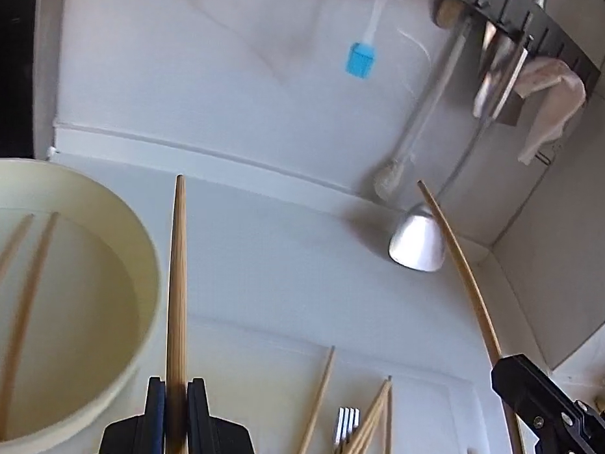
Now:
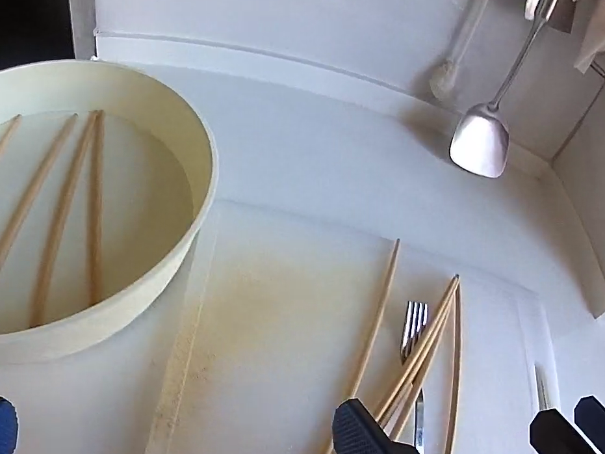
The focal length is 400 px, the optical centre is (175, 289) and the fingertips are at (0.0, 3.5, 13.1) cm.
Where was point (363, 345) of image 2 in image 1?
[296, 451]
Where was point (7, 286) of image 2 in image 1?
out of view
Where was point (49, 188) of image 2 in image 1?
[8, 290]
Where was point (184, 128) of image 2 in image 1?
[134, 242]
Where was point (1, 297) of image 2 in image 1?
out of view
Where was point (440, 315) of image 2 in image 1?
[371, 418]
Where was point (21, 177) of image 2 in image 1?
out of view
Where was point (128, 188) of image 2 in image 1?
[81, 297]
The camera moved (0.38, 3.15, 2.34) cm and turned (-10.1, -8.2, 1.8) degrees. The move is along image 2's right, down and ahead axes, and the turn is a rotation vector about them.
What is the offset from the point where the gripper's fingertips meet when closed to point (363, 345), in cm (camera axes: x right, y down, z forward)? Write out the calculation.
Match in image 1: (296, 451)
Lens distortion: too large to triangulate
Depth by eye ≈ 27.0 cm
Right of the camera ≈ 13.9 cm
Down from the camera ≈ 4.1 cm
From the fingertips = (right, down, depth) - fingertips = (13.9, 4.1, 27.0) - (0.0, 3.5, 13.1) = (13.9, 0.6, 13.9) cm
Between the fingers? no
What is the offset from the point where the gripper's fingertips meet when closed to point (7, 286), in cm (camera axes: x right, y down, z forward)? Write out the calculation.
Match in image 1: out of view, so can't triangulate
Depth by eye ≈ 26.7 cm
Right of the camera ≈ -12.0 cm
Down from the camera ≈ -0.2 cm
From the fingertips = (right, down, depth) - fingertips = (-12.0, -0.2, 26.7) - (0.0, 3.5, 13.1) = (-12.0, -3.7, 13.6) cm
Between the fingers? no
